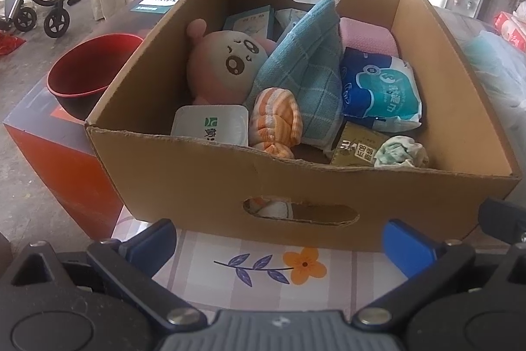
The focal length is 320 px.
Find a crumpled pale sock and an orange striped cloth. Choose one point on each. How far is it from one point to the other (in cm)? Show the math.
Crumpled pale sock: at (402, 152), depth ≈ 25.2 cm
Orange striped cloth: at (277, 122), depth ≈ 26.9 cm
Offset across the image ≈ 10.6 cm
Depth offset = 26.9 - 25.2 = 1.7 cm
Straight-line distance = √(offset across the image² + depth offset²) = √(10.6² + 1.7²) = 10.7 cm
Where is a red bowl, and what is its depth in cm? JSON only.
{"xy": [91, 68], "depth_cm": 43.6}
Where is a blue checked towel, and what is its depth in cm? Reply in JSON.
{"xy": [303, 72], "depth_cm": 33.4}
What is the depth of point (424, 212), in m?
0.20
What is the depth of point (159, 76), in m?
0.27
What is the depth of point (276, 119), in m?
0.27
